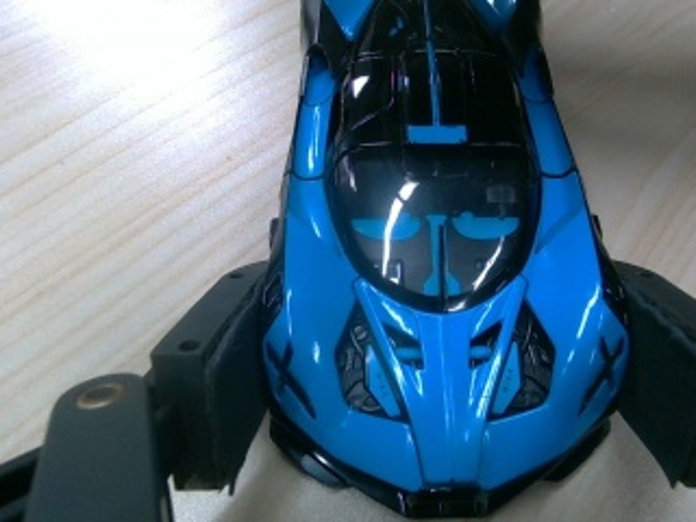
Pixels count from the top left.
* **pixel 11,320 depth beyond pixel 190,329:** 4.6 cm.
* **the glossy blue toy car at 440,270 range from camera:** 7.9 cm.
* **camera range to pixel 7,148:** 14.6 cm.
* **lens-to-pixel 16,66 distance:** 16.5 cm.
